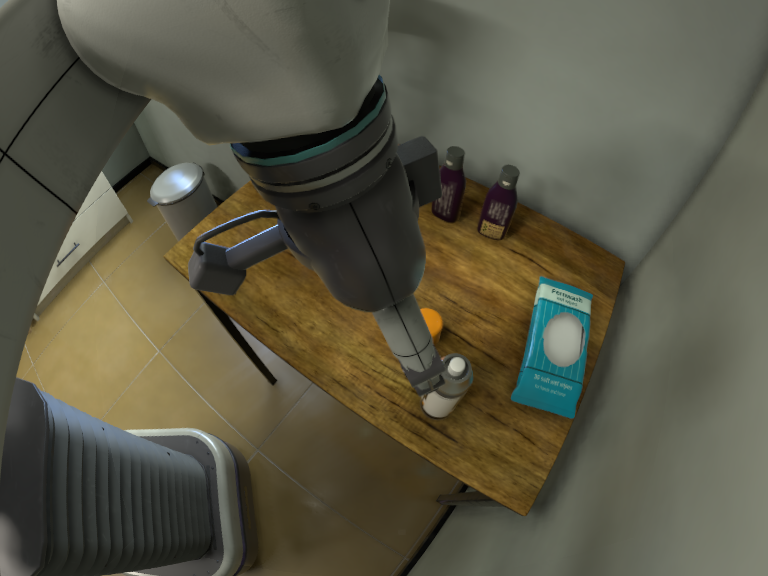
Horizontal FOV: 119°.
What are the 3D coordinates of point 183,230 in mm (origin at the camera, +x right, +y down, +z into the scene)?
(-866, -248, 1421)

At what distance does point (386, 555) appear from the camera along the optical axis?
0.94 metres

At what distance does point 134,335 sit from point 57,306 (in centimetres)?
65.3

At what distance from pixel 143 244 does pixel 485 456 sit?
6.122ft

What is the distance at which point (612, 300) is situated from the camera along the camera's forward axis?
574 mm

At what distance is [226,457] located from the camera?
0.90m

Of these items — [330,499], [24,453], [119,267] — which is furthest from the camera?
[119,267]

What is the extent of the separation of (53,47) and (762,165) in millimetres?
542

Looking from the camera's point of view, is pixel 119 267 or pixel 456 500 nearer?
pixel 456 500

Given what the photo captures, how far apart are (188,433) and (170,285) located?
2.712 ft

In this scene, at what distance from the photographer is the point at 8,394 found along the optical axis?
0.190ft

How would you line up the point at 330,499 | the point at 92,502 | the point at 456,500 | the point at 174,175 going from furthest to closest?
the point at 174,175 > the point at 330,499 > the point at 456,500 > the point at 92,502

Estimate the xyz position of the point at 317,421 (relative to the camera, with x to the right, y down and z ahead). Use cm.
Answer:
(-22.6, 45.4, 118.7)

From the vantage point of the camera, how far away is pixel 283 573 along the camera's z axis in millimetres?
896

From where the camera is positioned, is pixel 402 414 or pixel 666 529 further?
pixel 402 414

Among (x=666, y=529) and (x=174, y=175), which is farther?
(x=174, y=175)

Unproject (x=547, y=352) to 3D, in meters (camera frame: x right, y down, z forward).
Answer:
(0.239, 0.094, 0.498)

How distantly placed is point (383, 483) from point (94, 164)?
1199mm

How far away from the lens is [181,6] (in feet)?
0.17

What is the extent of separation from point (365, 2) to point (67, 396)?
6.110 feet

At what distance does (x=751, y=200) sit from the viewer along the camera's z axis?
0.25 meters

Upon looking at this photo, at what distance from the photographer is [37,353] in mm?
1262

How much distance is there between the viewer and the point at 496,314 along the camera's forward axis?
22.08 inches
